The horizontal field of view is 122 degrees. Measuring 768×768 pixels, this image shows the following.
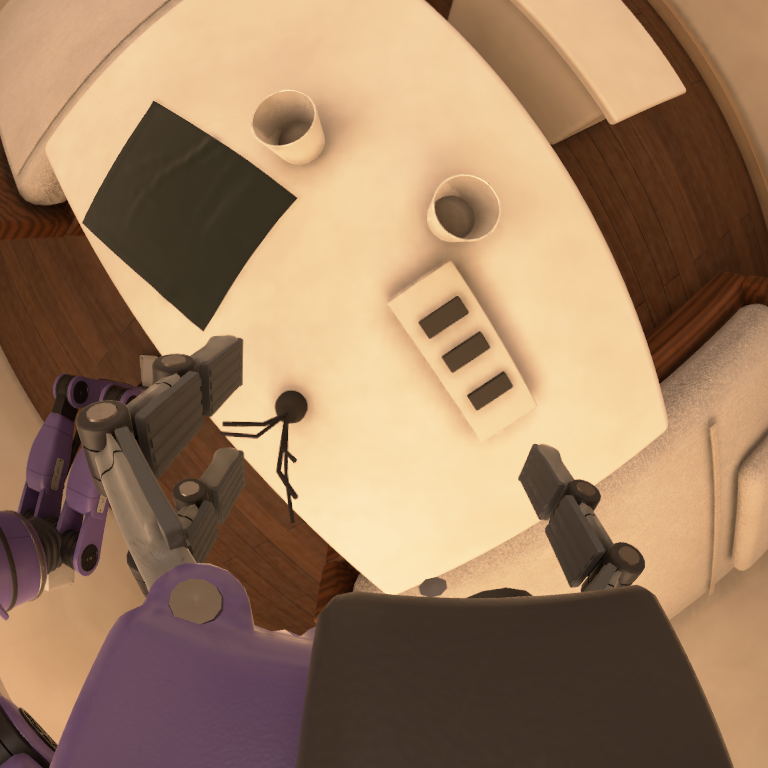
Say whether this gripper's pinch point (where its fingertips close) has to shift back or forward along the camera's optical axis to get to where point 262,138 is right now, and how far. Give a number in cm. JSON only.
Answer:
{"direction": "forward", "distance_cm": 15.8}

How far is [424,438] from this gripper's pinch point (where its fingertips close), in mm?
352

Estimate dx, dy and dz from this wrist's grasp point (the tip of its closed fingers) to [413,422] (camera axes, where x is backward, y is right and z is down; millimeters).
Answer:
(-336, 38, 27)

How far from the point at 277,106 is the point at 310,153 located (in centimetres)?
7.1

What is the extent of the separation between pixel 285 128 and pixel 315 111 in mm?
99

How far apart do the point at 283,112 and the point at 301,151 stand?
6.4 centimetres

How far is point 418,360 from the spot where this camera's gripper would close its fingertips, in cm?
31.6

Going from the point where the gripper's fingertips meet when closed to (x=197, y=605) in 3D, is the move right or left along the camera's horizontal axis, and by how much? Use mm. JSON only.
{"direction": "left", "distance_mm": 27}

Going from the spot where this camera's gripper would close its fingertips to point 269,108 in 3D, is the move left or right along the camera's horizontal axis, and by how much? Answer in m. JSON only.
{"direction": "left", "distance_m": 0.126}

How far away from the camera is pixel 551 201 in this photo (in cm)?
39.1

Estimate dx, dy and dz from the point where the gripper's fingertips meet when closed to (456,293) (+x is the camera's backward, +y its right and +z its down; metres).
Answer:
(-0.247, 0.081, -0.129)

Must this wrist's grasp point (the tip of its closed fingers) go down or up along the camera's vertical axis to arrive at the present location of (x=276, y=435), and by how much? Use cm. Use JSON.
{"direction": "down", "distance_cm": 4.8}

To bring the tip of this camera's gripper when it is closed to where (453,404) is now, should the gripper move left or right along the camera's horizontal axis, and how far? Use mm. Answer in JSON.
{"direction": "right", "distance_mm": 92}

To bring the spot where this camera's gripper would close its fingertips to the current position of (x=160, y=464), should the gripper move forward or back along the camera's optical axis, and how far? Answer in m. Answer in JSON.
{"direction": "back", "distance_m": 0.071}

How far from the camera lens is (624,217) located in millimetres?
1042

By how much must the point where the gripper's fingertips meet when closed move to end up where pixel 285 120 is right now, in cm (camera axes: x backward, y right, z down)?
(-18.6, -12.0, -34.0)

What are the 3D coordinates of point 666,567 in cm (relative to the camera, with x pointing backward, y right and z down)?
(-96.6, 110.3, 71.6)

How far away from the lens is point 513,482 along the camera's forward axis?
0.523m

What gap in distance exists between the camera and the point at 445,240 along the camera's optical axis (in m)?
0.398

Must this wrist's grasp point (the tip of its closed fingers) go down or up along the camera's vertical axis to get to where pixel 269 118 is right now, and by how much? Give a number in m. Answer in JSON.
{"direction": "up", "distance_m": 0.323}
